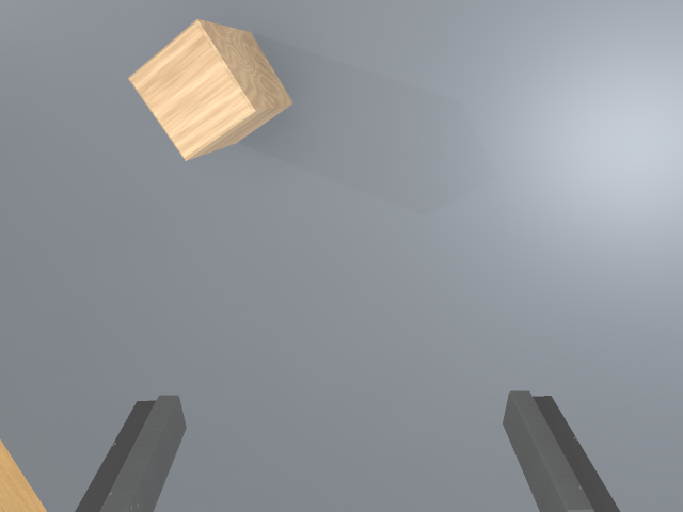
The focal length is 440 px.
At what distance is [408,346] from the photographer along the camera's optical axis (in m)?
0.286

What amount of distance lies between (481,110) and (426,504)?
0.289 m

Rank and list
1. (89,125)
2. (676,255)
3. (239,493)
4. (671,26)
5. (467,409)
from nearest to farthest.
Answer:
(671,26), (676,255), (89,125), (467,409), (239,493)

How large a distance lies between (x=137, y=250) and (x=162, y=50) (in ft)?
0.503

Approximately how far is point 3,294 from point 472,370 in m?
0.348

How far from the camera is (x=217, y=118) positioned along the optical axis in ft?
0.619

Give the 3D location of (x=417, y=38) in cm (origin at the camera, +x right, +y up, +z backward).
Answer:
(3.8, 10.8, -21.8)

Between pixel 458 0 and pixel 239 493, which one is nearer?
pixel 458 0

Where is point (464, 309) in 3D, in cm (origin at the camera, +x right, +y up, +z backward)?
(7.6, -3.3, -26.9)

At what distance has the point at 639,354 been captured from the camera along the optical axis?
26.0 cm

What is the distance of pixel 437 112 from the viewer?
229 millimetres

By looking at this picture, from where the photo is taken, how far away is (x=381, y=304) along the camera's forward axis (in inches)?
10.95

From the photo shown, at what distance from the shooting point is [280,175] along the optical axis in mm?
258

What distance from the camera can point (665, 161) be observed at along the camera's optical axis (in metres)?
0.219

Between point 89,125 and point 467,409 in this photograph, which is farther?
point 467,409

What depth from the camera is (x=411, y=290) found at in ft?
0.888

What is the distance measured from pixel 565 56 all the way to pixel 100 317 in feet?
1.110
